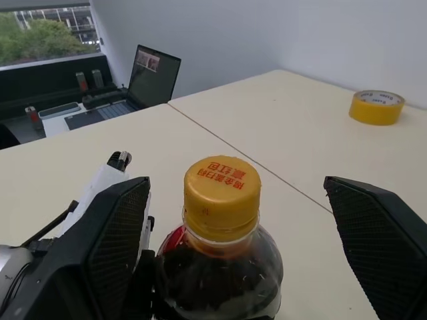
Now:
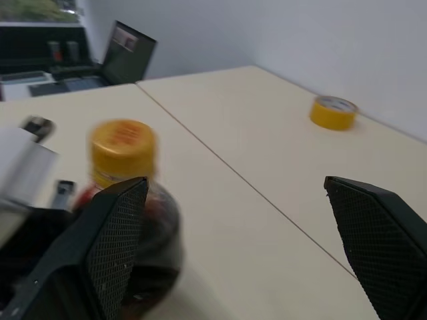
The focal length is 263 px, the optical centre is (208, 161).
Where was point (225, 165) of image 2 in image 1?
[274, 176]
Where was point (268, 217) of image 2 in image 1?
[333, 228]
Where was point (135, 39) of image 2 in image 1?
[158, 60]
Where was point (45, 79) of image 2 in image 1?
[78, 109]
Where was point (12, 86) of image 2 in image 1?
[50, 120]
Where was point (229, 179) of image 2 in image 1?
[283, 191]
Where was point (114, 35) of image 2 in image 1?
[137, 59]
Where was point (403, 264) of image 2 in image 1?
on the gripper
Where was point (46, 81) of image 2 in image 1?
[80, 111]
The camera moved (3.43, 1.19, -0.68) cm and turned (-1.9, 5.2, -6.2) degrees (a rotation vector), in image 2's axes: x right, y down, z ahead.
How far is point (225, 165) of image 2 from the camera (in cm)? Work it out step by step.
In image 1: (274, 176)
Lens distortion: small
With the camera's turn undone = (274, 176) rotated by (1.9, -5.2, 6.2) degrees = (248, 173)
Parallax in x = 248 - 225 = 23 px
Pixels from centre = 248 - 208 = 40 px
Depth = (focal length * move right - pixels from centre * move ahead) / parallax = (263 * 3.43 - 40 * (-0.68)) / 23 = (902.09 - (-27.2)) / 23 = 929.29 / 23 = 40.4 cm
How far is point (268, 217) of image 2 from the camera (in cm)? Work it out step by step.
In image 1: (333, 228)
Lens distortion: small
With the camera's turn undone = (333, 228) rotated by (1.9, -5.2, 6.2) degrees = (297, 228)
Parallax in x = 297 - 268 = 29 px
Pixels from centre = 297 - 208 = 89 px
Depth = (focal length * move right - pixels from centre * move ahead) / parallax = (263 * 3.43 - 89 * (-0.68)) / 29 = (902.09 - (-60.52)) / 29 = 962.61 / 29 = 33.2 cm
